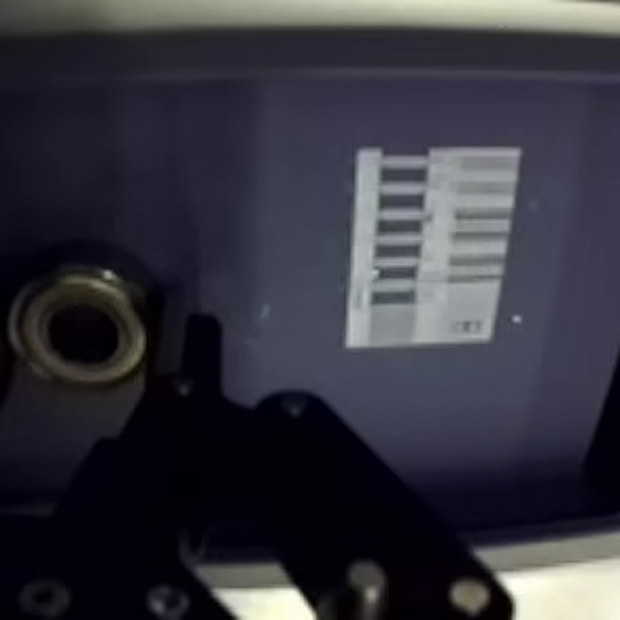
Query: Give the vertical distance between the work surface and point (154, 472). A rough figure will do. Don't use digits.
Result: eight centimetres
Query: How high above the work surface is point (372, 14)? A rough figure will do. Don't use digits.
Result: zero centimetres
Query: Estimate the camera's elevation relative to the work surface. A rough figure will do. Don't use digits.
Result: sixteen centimetres
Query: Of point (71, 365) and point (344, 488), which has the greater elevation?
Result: point (344, 488)
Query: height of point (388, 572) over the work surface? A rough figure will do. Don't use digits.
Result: ten centimetres
